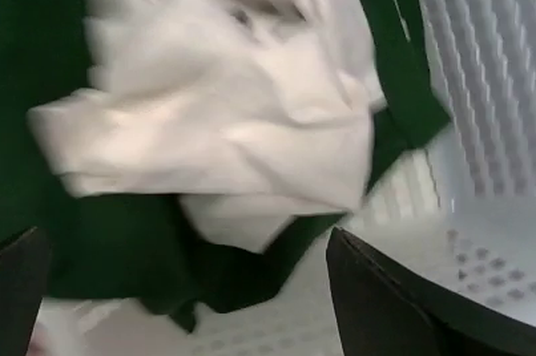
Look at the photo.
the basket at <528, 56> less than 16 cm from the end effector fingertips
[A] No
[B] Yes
A
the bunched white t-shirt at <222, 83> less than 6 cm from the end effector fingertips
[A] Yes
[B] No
B
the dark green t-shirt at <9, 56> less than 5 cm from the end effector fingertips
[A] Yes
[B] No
B
